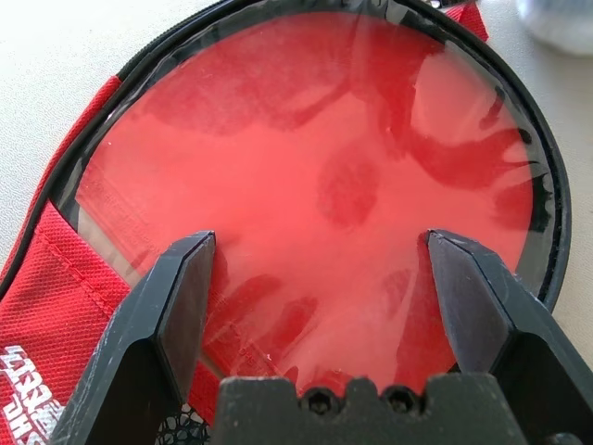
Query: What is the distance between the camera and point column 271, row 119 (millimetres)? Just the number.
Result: 144
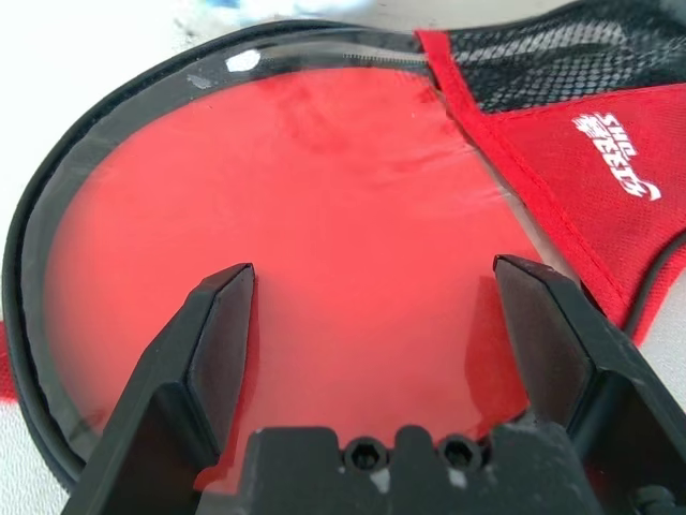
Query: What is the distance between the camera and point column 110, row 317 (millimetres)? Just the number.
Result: 122
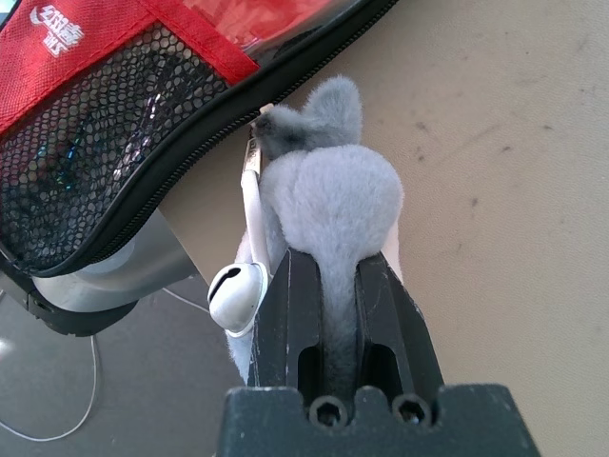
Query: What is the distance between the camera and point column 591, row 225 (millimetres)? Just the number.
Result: 139
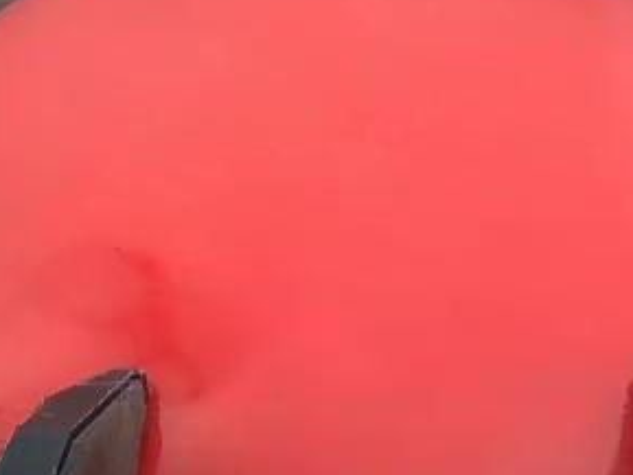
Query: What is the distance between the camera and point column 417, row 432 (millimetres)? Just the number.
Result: 123
